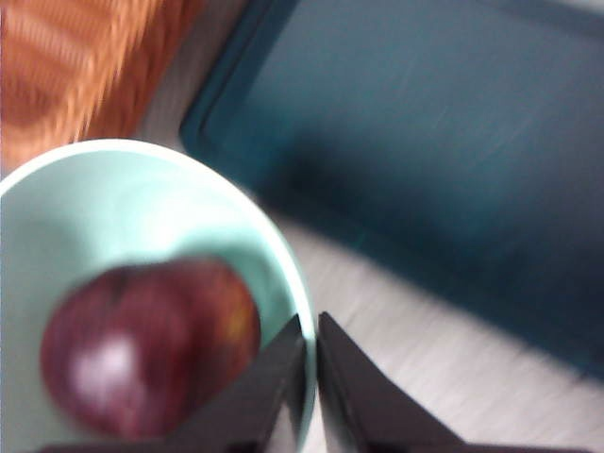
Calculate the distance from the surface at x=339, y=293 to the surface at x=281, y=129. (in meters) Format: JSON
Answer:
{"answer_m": 0.098}
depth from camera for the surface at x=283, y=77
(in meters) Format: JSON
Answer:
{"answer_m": 0.250}
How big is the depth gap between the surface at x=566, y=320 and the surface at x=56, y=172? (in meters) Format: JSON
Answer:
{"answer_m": 0.066}
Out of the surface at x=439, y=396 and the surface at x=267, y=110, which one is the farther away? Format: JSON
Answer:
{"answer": "surface at x=267, y=110"}
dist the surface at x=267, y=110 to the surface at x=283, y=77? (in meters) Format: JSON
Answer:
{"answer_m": 0.022}
